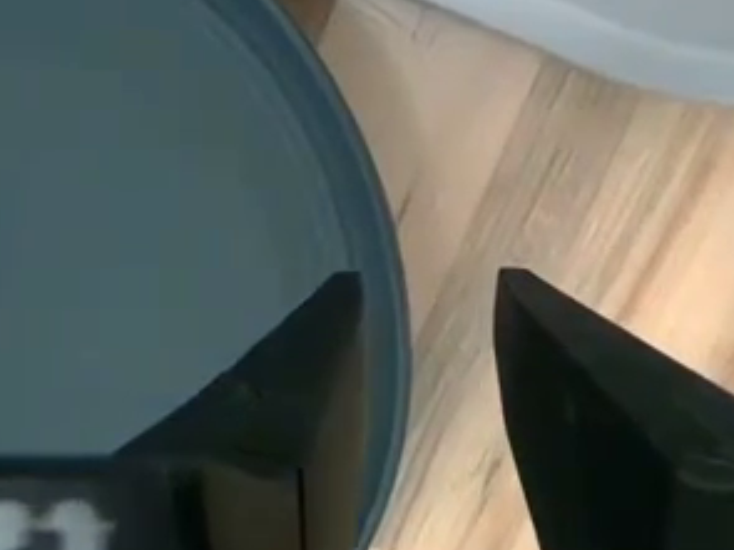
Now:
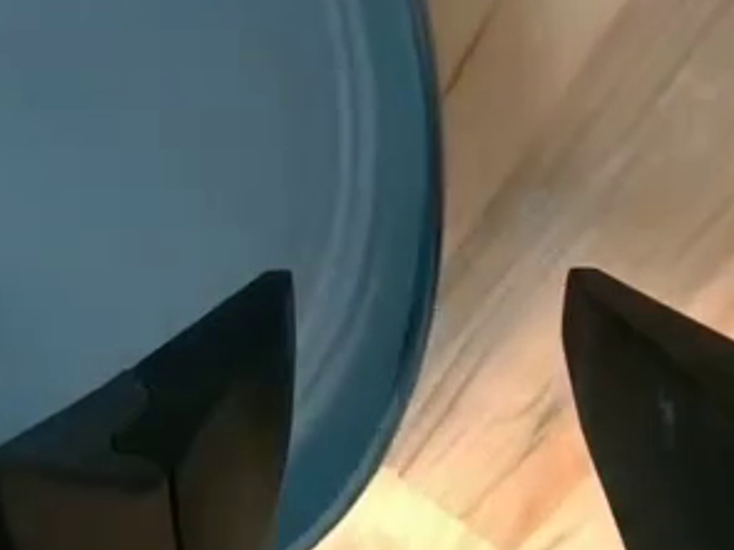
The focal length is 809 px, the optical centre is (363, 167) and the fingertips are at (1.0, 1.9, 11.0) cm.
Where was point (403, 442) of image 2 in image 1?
[386, 527]
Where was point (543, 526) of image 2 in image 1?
out of view
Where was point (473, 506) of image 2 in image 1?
out of view
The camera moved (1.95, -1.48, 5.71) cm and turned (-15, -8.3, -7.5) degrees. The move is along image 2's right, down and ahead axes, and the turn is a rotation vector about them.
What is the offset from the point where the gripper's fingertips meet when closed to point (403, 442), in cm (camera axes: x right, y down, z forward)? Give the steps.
Same point in image 1: (386, 527)
Lens distortion: small
Without the rotation = (386, 527) rotated by (15, 8.3, 7.5) degrees = (468, 305)
Parallax in y = 305 - 442 = -137 px
Pixels from centre = 305 - 167 = 138 px
Depth = (focal length × move down - pixels from centre × move ahead) / parallax = (809 × (-1.48) - 138 × 5.71) / (-137) = (-1197.32 - 787.98) / (-137) = -1985.3 / (-137) = 14.5 cm
Right of the camera = (x - centre x) × depth / focal length = (403 - 363) × 14.5 / 809 = 0.7 cm
Down from the camera = (y - centre y) × depth / focal length = (442 - 167) × 14.5 / 809 = 4.9 cm
From the fingertips = (right, down, depth) - fingertips = (0.7, 4.9, 14.5) - (1.0, 1.9, 11.0) = (-0.3, 3.0, 3.5) cm
If I closed now, would that point be between the fingertips? no
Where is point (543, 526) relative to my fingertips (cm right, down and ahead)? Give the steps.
Same point in image 1: out of view, so can't triangulate
Depth by eye ≈ 13.9 cm
Right of the camera = (x - centre x) × depth / focal length = (543 - 363) × 13.9 / 809 = 3.1 cm
Down from the camera = (y - centre y) × depth / focal length = (526 - 167) × 13.9 / 809 = 6.2 cm
From the fingertips = (right, down, depth) - fingertips = (3.1, 6.2, 13.9) - (1.0, 1.9, 11.0) = (2.1, 4.3, 2.9) cm
If I closed now, would that point be between the fingertips? no
